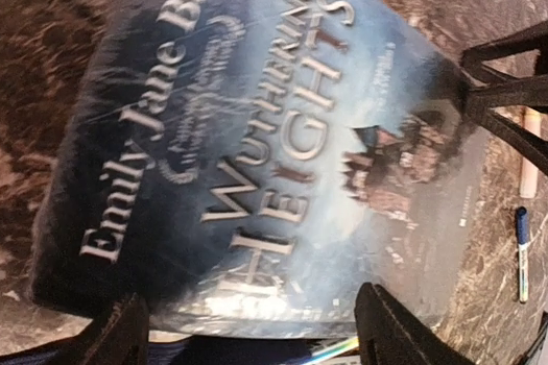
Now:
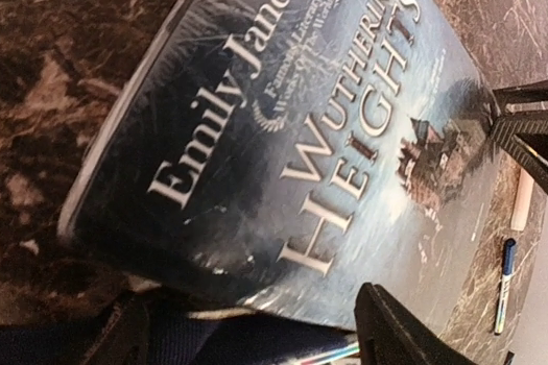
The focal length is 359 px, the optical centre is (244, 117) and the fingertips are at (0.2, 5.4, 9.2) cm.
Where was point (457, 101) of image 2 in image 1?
[417, 92]
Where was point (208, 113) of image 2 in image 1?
[117, 181]
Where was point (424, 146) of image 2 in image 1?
[375, 152]
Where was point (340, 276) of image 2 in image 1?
[293, 296]
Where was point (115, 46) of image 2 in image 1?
[43, 122]
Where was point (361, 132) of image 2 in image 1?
[288, 160]
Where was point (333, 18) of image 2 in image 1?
[238, 54]
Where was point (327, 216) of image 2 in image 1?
[263, 245]
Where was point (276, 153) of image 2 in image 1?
[192, 202]
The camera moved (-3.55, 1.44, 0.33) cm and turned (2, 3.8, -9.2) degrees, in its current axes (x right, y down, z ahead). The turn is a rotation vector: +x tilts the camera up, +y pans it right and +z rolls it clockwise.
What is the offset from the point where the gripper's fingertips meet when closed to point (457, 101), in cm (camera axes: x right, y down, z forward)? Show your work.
Match in image 1: (417, 92)
Lens distortion: too large to triangulate
Depth by eye ≈ 15.7 cm
Right of the camera ≈ 10.6 cm
Down from the camera ≈ -0.8 cm
Offset = (right, down, depth) - fingertips = (10.6, -0.8, 15.7) - (0.2, 5.4, 9.2) = (10.4, -6.2, 6.5) cm
If I closed now, would that point be between the fingertips? no
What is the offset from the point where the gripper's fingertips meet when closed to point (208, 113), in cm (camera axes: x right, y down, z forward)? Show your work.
Match in image 1: (117, 181)
Lens distortion: small
Without the rotation = (117, 181) rotated by (-2, -3.8, 9.2) degrees = (79, 172)
Parallax in x = 79 - 208 = -129 px
Pixels from centre = 79 - 244 = -165 px
Depth = (focal length * move right - pixels from centre * move ahead) / parallax = (359 * (-3.55) - (-165) * 0.33) / (-129) = (-1274.45 - (-54.45)) / (-129) = -1220 / (-129) = 9.5 cm
Right of the camera = (x - centre x) * depth / focal length = (208 - 244) * 9.5 / 359 = -1.0 cm
Down from the camera = (y - centre y) * depth / focal length = (113 - 117) * 9.5 / 359 = -0.1 cm
Offset = (right, down, depth) - fingertips = (-1.0, -0.1, 9.5) - (0.2, 5.4, 9.2) = (-1.2, -5.5, 0.3) cm
If I closed now, would that point be between the fingertips? no
